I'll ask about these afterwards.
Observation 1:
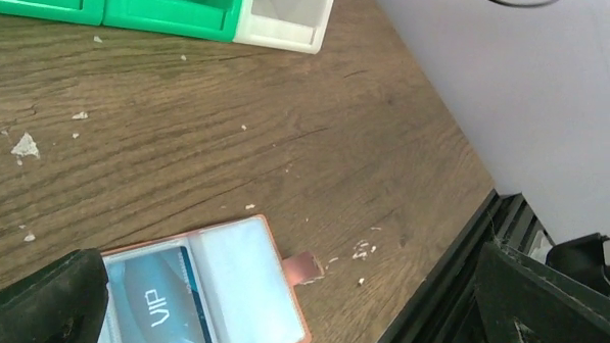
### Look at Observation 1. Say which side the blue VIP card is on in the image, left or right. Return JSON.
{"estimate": "left"}

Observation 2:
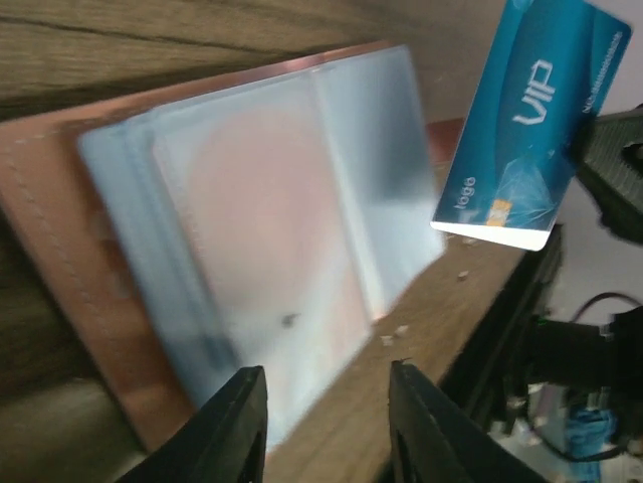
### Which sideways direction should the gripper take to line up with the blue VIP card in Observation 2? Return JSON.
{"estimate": "right"}

